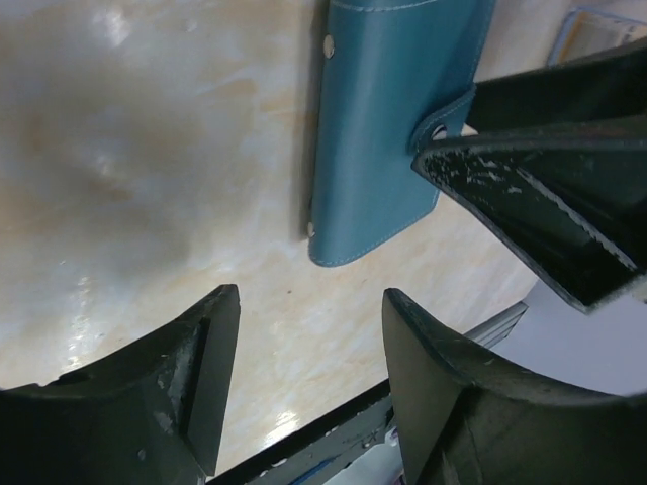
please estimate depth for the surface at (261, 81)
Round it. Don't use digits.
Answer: Five inches
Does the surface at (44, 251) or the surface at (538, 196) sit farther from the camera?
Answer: The surface at (538, 196)
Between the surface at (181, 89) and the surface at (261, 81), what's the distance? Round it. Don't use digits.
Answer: One inch
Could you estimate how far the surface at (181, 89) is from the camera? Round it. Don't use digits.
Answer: Five inches
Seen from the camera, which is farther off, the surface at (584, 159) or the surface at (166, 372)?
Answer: The surface at (584, 159)
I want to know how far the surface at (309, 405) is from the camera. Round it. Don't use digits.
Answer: Thirteen inches
